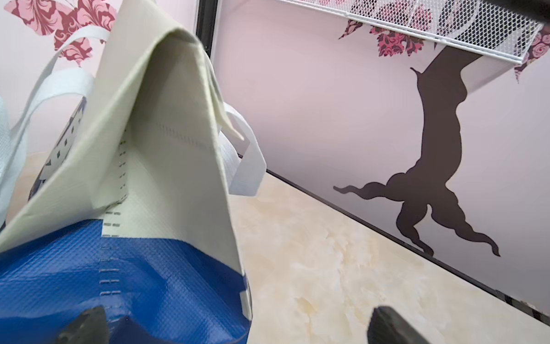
- the point at (405,34)-to-point at (266,105) depth gap: 157 mm
- farther target (the point at (394,323), the point at (374,126)): The point at (374,126)
- distance from camera to the point at (278,28): 600 mm
- distance camera to the point at (348,52): 546 mm
